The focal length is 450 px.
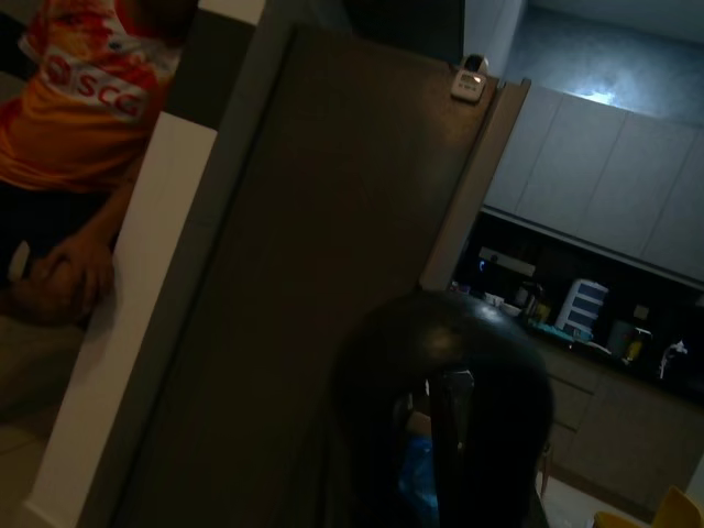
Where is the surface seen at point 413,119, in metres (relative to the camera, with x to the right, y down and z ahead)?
(0.131, -0.323, 1.004)

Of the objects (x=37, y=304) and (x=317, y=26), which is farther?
(x=317, y=26)

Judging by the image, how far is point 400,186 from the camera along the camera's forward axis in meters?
1.00

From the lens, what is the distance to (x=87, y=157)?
105.4 cm

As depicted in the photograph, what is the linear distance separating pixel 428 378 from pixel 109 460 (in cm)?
113.9

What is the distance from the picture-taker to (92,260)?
905 millimetres

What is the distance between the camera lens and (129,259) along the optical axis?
0.96 m

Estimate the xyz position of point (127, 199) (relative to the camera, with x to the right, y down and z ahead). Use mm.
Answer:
(-504, -140, 988)

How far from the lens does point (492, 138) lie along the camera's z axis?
38.16 inches

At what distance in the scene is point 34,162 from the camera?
1051 mm

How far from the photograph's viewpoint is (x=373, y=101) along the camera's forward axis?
1021 mm

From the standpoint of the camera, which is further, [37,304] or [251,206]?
[251,206]

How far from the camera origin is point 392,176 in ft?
3.29

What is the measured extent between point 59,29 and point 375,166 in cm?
77.7

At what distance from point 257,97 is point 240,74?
8.6cm

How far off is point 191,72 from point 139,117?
18.3cm

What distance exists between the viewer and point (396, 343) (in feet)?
0.37

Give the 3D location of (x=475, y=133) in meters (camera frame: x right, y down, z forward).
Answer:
(0.265, -0.284, 0.979)

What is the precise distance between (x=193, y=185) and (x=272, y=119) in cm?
25.7

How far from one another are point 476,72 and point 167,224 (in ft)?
2.48

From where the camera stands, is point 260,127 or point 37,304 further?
point 260,127
